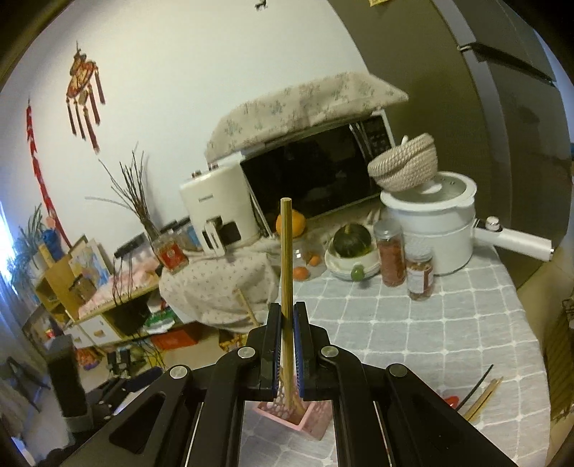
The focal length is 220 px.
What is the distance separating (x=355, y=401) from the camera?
0.170 ft

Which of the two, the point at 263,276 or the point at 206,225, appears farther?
the point at 263,276

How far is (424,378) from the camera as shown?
25.9 centimetres

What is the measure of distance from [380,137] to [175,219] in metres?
0.922

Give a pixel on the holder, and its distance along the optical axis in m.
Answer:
(305, 419), 0.203 m

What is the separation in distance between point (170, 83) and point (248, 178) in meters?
0.685

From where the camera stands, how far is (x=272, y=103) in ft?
1.592

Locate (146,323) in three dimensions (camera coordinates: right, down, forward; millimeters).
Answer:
(-691, 342, 874)

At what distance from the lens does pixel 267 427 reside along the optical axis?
0.285 meters

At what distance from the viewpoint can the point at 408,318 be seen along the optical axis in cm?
37.4

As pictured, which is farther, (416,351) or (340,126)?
(340,126)

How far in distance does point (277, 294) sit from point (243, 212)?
0.296 m

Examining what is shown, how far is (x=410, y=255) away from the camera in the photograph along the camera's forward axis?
35.8 cm

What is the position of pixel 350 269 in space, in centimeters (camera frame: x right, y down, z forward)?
(14.4, 4.0, 50.1)

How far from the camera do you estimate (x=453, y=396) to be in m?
0.206

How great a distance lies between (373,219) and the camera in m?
0.678

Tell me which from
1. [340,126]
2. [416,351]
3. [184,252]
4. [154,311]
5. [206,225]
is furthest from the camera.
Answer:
[154,311]

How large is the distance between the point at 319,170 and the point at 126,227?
100.6cm
